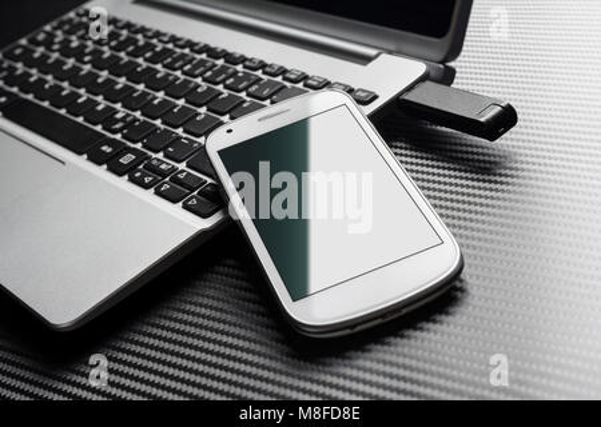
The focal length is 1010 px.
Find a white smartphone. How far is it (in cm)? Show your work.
Pixel: (331, 214)
Opposite edges: (249, 115), (409, 307)
Apparent size = √((409 - 249)² + (307 - 115)²) = 250 px
Real size ≈ 10.9 cm
Depth = focal length · real size / apparent size = 1010 · 10.9 / 250 = 44.0 cm
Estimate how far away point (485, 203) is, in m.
0.458
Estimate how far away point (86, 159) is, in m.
0.502
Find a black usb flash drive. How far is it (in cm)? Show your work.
Pixel: (458, 110)
Opposite edges: (399, 96), (516, 123)
Apparent size = √((516 - 399)² + (123 - 96)²) = 120 px
Real size ≈ 5.7 cm
Depth = focal length · real size / apparent size = 1010 · 5.7 / 120 = 48.0 cm
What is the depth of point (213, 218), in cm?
44.9
